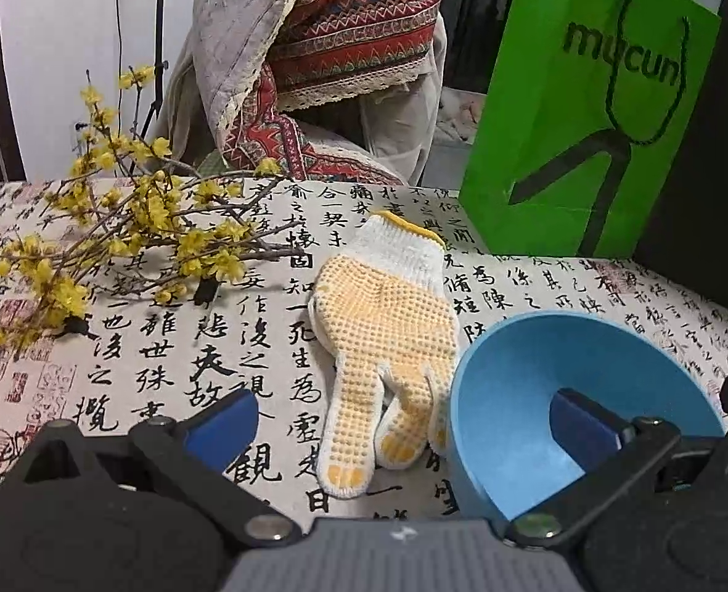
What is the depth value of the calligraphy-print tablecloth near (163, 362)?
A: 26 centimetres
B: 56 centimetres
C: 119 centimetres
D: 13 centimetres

A

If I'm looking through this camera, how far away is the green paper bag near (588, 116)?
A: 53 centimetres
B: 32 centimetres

B

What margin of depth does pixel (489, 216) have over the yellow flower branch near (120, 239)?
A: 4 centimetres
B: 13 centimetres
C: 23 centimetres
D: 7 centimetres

B

